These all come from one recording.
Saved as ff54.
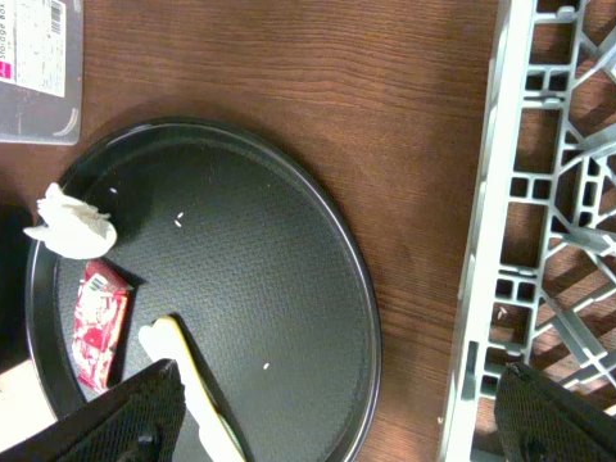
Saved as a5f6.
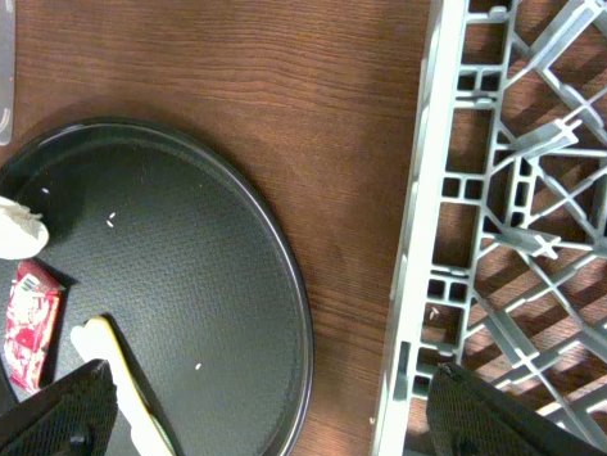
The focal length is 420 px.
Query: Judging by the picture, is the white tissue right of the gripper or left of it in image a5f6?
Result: left
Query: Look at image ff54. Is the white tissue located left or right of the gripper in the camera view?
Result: left
